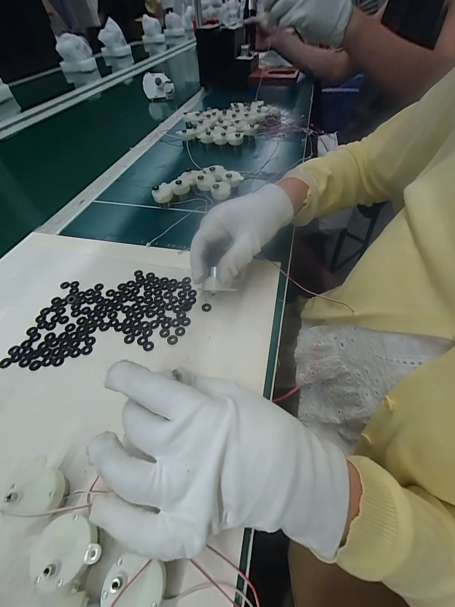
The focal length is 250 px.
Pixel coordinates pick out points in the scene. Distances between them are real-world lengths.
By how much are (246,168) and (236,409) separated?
460 mm

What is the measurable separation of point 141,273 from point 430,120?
0.34m

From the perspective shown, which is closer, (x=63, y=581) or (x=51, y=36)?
(x=63, y=581)

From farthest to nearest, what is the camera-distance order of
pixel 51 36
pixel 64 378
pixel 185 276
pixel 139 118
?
pixel 51 36, pixel 139 118, pixel 185 276, pixel 64 378

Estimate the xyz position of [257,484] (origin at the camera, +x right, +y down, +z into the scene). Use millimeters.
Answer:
(18, 106, 145)

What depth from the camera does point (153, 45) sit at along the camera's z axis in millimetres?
1510

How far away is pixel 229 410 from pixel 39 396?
0.19 m

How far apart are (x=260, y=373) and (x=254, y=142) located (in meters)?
0.54

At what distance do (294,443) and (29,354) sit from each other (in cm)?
26.4

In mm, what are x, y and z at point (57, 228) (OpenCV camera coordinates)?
(-267, -119, 389)

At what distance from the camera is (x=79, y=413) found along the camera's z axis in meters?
0.21

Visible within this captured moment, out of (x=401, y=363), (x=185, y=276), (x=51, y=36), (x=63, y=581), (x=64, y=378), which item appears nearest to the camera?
(x=63, y=581)

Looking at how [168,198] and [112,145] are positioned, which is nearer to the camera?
[168,198]

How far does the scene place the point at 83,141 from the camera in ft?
2.74

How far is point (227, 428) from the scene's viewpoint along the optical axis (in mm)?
148

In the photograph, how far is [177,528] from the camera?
0.449ft

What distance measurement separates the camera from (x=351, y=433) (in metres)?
0.29

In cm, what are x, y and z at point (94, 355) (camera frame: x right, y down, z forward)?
(-13.4, 5.3, 24.9)

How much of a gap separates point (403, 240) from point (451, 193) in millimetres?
43

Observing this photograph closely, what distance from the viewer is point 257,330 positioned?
26.4 centimetres

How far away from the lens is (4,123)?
0.69 m

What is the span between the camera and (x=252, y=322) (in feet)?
0.89

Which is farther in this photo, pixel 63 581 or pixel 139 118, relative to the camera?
pixel 139 118
